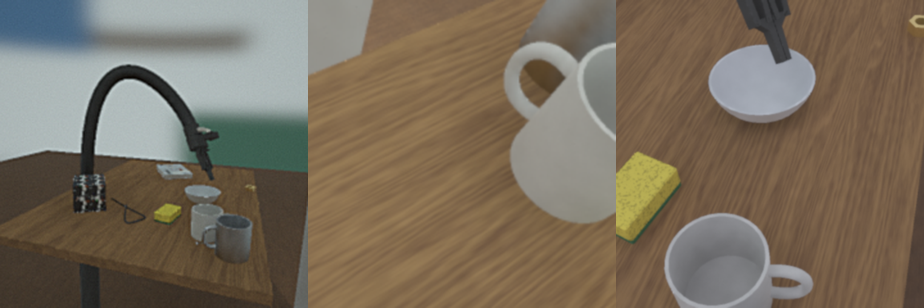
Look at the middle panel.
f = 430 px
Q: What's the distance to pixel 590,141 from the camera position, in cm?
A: 26.6
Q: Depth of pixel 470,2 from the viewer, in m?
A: 1.852
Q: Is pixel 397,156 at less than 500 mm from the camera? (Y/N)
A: Y
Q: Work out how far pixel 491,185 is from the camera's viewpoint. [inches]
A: 12.3
